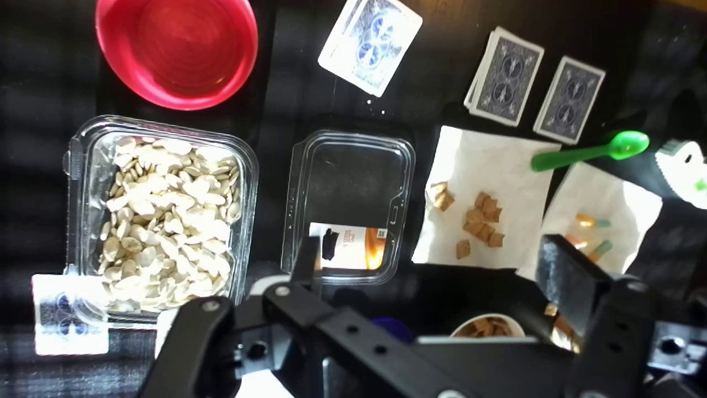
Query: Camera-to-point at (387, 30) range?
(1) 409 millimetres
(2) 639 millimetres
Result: (1)
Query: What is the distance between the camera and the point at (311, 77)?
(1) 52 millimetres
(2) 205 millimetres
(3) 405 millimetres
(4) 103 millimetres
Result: (3)
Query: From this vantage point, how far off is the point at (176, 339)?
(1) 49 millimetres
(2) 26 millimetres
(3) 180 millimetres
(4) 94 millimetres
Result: (4)
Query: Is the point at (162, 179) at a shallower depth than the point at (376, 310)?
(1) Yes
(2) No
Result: (1)
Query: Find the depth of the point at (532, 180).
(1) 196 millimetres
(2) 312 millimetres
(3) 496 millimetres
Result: (3)
